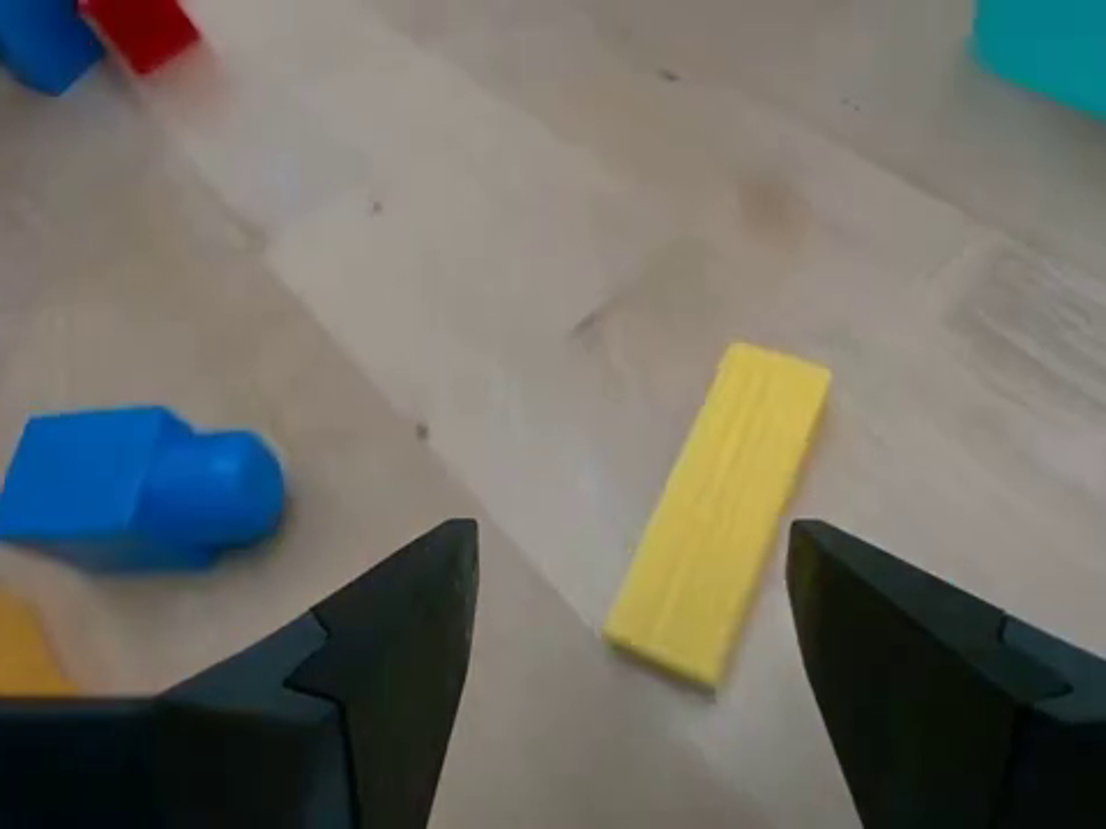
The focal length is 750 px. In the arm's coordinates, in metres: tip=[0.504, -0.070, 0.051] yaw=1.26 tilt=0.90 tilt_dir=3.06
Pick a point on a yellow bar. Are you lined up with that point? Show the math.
Yellow bar: pixel (722, 512)
Where the gripper would land if lowered straight down: (677, 614)
Offset right in the picture ≈ 0.010 m
Offset up in the picture ≈ 0.020 m
Picture right, in the arm's axes = (cos(yaw), sin(yaw)) = (cos(1.26), sin(1.26)) = (0.306, 0.952)
Picture up, in the arm's axes = (-sin(yaw), cos(yaw)) = (-0.952, 0.306)
Move = offset right × picture right + offset up × picture up = 0.010 × (0.306, 0.952) + 0.020 × (-0.952, 0.306) = (-0.016, 0.016) m
New position = tip + move = (0.504, -0.070) + (-0.016, 0.016) = (0.488, -0.054) m
Distance to move = √((-0.016)² + 0.016²) = 0.023 m
Lined up (within 0.02 m)? 0.023 ≥ 0.02, so no
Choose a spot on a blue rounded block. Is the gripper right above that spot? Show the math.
Blue rounded block: pixel (141, 482)
Where the gripper would land if lowered straight down: (677, 614)
Offset right in the picture ≈ -0.113 m
Offset up in the picture ≈ 0.031 m
Picture right, in the arm's axes = (cos(yaw), sin(yaw)) = (cos(1.26), sin(1.26)) = (0.306, 0.952)
Picture up, in the arm's axes = (-sin(yaw), cos(yaw)) = (-0.952, 0.306)
Move = offset right × picture right + offset up × picture up = -0.113 × (0.306, 0.952) + 0.031 × (-0.952, 0.306) = (-0.064, -0.098) m
New position = tip + move = (0.504, -0.070) + (-0.064, -0.098) = (0.440, -0.168) m
Distance to move = √((-0.064)² + (-0.098)²) = 0.117 m
Lined up (within 0.02 m)? 0.117 ≥ 0.02, so no
